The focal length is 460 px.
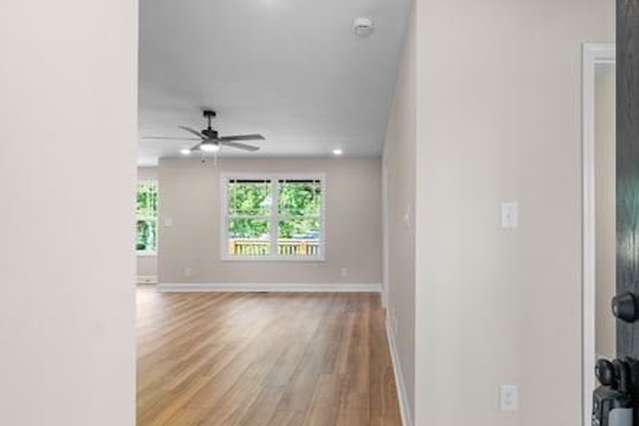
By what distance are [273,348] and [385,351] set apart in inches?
42.1

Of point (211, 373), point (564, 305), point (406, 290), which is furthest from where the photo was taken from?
point (211, 373)

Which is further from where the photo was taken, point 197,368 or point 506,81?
point 197,368

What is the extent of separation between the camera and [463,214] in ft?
7.20

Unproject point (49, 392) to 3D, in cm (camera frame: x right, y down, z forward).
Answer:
(-60, 41, 109)

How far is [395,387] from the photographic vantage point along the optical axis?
320 cm

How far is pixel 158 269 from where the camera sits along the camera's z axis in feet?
29.3

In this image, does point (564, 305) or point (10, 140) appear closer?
point (10, 140)

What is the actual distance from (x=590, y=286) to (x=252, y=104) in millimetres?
3721

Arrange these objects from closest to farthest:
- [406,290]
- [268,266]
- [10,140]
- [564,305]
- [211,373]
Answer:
1. [10,140]
2. [564,305]
3. [406,290]
4. [211,373]
5. [268,266]

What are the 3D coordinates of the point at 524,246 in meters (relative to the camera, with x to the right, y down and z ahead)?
(1.00, 0.16, 2.16)

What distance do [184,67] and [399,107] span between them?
1.73 meters

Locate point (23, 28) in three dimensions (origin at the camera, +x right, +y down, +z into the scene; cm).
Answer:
(-60, -38, 103)

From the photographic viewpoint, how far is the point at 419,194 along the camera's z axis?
2.23 meters

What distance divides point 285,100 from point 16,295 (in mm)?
3935

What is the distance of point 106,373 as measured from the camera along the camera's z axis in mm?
1314

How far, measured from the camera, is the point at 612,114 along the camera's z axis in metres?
3.08

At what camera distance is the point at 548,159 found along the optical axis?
2172 millimetres

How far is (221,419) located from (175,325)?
3109 mm

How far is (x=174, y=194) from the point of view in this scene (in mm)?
8925

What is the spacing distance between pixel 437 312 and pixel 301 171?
664 cm

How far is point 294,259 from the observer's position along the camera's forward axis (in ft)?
28.5

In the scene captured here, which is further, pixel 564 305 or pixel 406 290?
pixel 406 290
